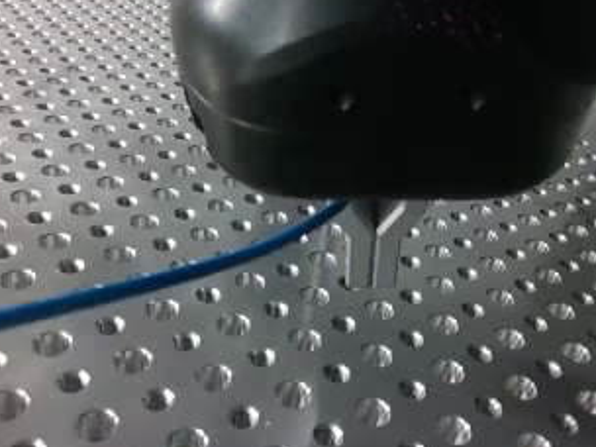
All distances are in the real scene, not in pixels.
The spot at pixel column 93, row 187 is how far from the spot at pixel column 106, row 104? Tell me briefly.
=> Just about 76 mm.
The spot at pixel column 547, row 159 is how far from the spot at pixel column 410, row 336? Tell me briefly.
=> Just about 94 mm.
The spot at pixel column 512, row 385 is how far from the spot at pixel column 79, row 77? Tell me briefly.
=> Just about 245 mm.
